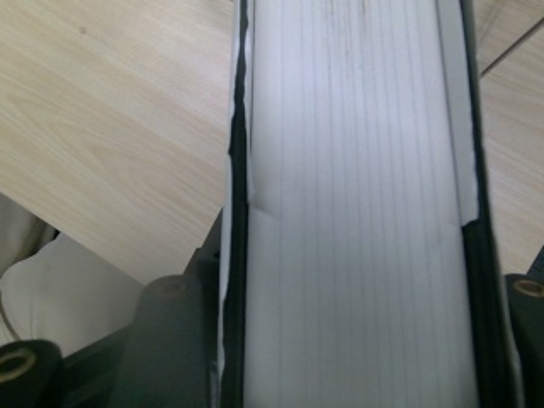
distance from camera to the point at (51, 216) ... 12.2 inches
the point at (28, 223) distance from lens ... 18.0 inches
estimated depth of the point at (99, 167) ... 12.1 inches
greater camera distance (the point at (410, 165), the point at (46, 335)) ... The point at (46, 335)
